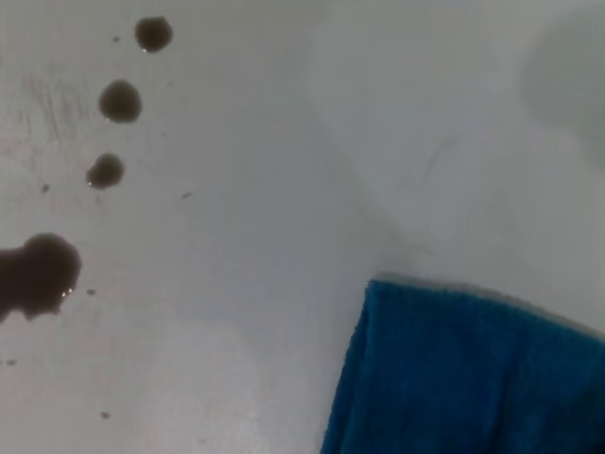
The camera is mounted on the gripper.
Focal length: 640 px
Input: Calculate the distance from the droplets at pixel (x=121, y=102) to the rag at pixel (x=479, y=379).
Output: 14.7 cm
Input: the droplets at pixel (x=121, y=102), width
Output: 1.5 cm
